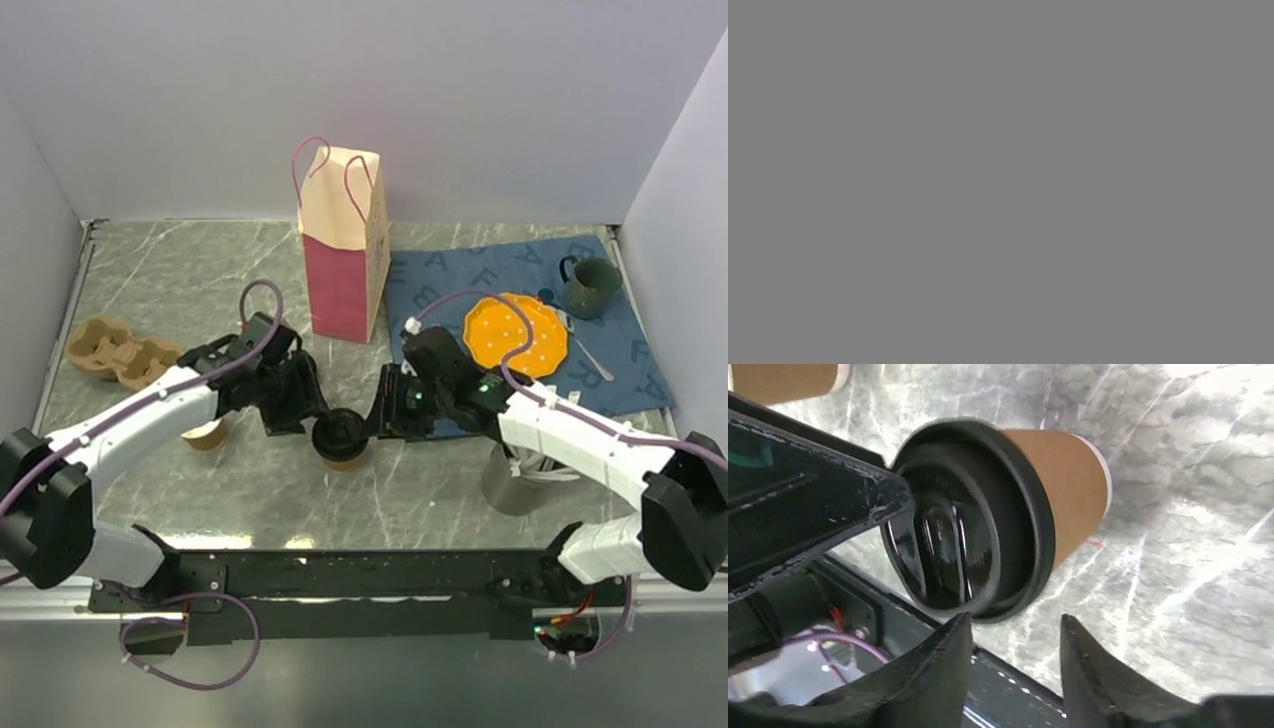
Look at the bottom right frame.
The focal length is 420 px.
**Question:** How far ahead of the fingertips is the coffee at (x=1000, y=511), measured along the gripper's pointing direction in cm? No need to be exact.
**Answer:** 3

